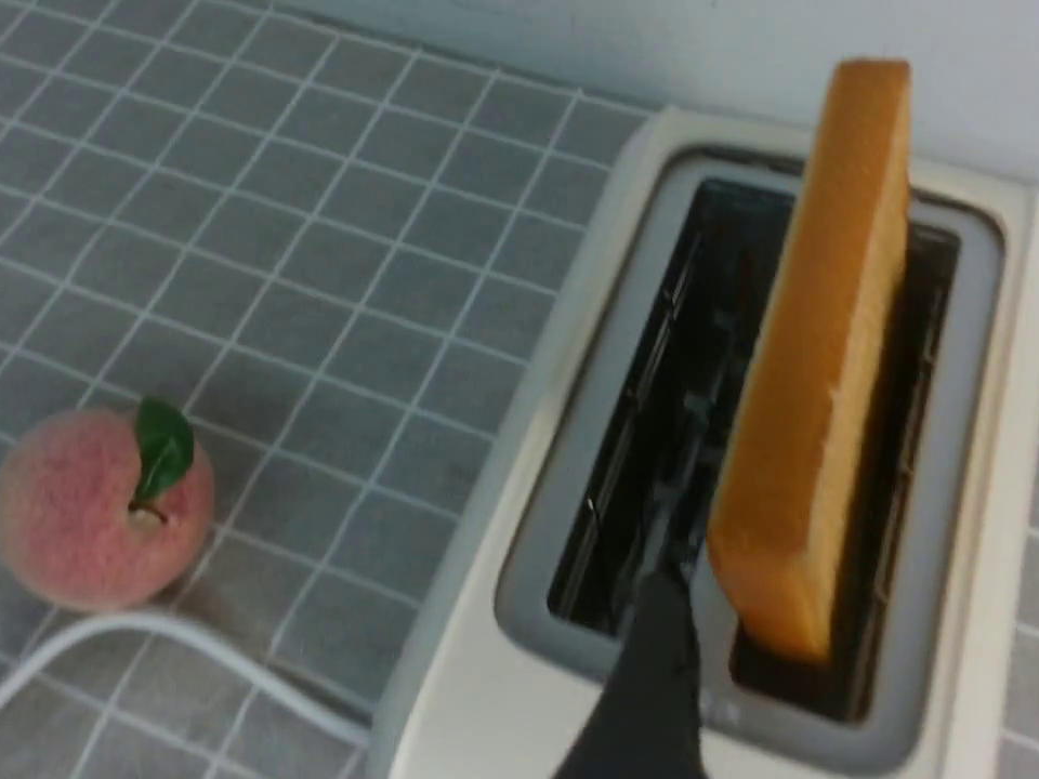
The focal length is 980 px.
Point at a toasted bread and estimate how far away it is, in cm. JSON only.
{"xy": [822, 358], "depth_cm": 18.9}
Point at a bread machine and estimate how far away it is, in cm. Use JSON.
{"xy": [528, 607], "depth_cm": 22.6}
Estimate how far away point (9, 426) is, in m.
0.468
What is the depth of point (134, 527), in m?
0.380
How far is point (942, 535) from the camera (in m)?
0.226
